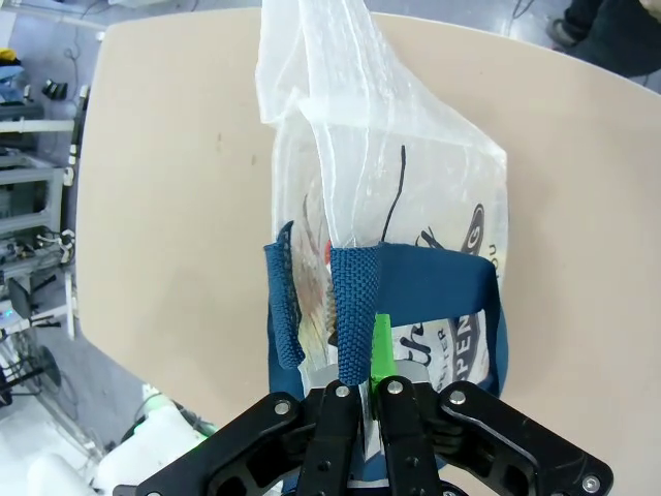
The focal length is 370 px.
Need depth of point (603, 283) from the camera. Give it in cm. 31.6 cm
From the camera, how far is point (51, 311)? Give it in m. 1.805 m
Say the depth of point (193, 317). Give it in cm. 48.9 cm
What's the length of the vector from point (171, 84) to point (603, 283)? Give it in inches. 23.7 in
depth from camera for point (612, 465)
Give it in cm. 32.4 cm
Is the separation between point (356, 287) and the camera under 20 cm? yep
